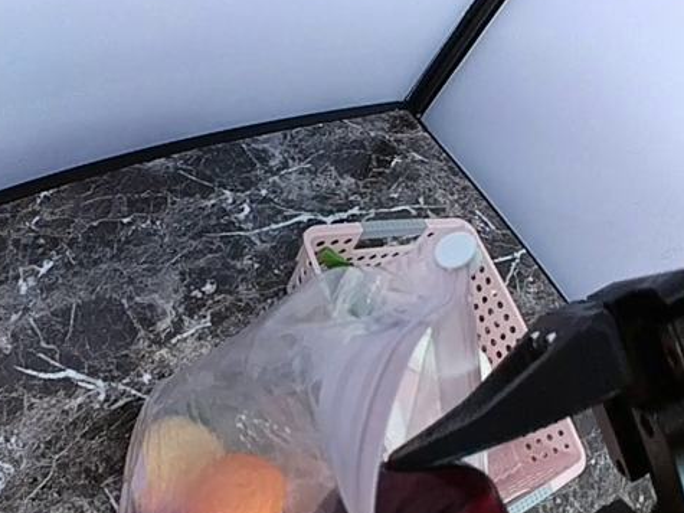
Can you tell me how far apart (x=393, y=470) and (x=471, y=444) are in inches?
1.00

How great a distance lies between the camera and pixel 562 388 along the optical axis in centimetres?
11.7

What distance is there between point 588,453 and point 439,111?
59.8cm

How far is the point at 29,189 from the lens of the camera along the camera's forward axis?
430 millimetres

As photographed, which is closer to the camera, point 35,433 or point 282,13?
point 35,433

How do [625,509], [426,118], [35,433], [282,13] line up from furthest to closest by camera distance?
[426,118] > [282,13] > [35,433] > [625,509]

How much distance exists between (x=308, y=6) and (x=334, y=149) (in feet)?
0.640

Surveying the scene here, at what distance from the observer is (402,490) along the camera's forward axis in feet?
0.426

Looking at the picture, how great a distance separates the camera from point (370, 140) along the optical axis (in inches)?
27.16

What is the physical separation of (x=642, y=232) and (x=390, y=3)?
1.557 feet

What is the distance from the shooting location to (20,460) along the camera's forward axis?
0.300 m

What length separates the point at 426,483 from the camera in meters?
0.129

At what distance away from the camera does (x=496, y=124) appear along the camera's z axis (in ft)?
2.485

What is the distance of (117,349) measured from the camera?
386 mm

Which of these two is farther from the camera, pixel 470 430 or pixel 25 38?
pixel 25 38

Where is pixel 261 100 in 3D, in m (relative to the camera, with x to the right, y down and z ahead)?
(-0.104, -0.200, 0.607)

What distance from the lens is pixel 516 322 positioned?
48.1 centimetres

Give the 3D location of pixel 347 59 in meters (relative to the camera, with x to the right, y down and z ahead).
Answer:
(0.006, -0.270, 0.645)

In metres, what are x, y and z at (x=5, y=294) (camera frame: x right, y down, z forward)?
(-0.297, 0.029, 0.365)

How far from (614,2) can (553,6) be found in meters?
0.095

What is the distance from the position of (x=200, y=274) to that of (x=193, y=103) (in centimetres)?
21.1

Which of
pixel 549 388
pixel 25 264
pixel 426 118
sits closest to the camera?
pixel 549 388
